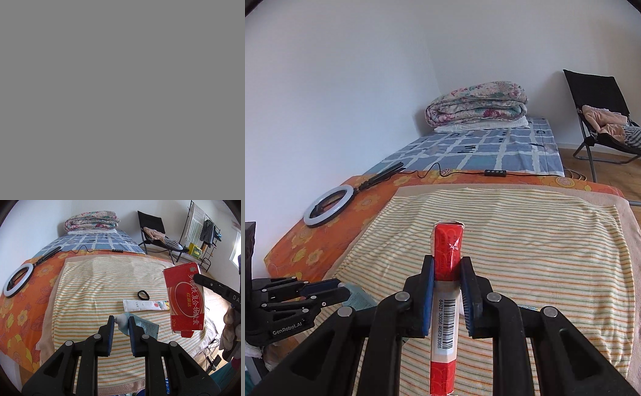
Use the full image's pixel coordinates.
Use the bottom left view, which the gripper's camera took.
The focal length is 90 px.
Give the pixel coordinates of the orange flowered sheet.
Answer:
[18, 314]

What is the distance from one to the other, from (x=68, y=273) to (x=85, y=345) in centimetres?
33.0

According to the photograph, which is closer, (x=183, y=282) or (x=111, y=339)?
(x=111, y=339)

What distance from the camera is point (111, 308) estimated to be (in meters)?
0.244

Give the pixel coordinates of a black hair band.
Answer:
(143,295)

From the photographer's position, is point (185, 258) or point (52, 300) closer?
point (52, 300)

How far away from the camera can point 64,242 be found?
2.144 ft

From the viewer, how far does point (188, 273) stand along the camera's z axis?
0.444 feet

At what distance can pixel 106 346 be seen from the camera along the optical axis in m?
0.067

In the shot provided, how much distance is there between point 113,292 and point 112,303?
4.0 cm

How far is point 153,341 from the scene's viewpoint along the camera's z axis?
67mm

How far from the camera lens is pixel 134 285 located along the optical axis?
0.318 m

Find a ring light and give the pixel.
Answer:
(18, 279)

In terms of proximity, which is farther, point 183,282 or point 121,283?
point 121,283

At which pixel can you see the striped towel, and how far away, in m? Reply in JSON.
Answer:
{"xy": [96, 284], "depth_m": 0.290}

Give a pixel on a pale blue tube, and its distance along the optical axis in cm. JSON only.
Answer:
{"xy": [122, 323], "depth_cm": 11.1}

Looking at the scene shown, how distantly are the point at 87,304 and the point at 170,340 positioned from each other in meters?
0.245

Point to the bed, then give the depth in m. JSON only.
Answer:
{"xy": [93, 240], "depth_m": 0.736}

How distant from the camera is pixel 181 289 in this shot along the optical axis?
0.150m

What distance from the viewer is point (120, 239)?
848 mm

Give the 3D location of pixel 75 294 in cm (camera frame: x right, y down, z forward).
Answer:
(-13.4, -0.2, 25.2)

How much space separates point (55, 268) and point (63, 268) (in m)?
0.061

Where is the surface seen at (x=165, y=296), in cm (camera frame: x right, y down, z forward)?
(16.3, 0.6, 31.0)
